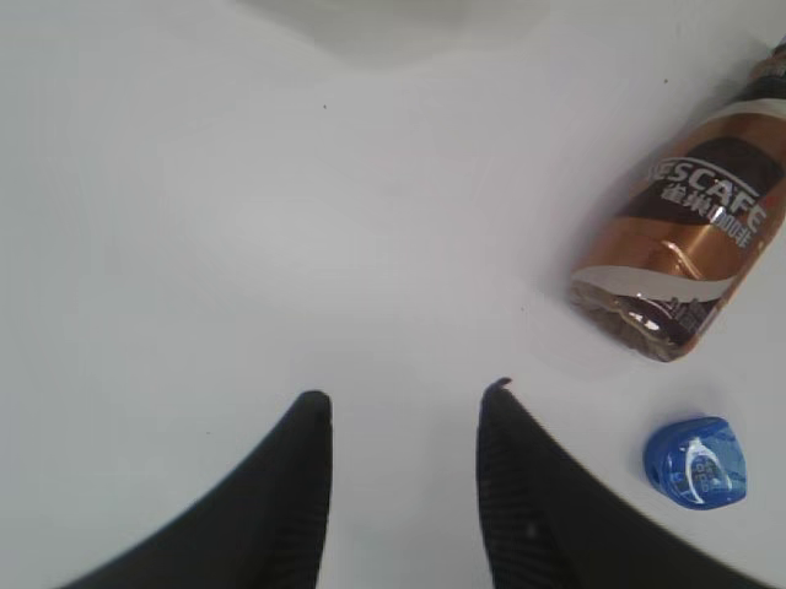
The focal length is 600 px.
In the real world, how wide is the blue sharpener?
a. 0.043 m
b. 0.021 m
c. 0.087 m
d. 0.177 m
a.
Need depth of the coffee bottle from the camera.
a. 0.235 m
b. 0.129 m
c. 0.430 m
a.
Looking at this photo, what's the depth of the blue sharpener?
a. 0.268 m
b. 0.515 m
a.
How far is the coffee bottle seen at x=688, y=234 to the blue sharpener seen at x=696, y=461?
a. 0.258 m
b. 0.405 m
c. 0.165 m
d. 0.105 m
d.
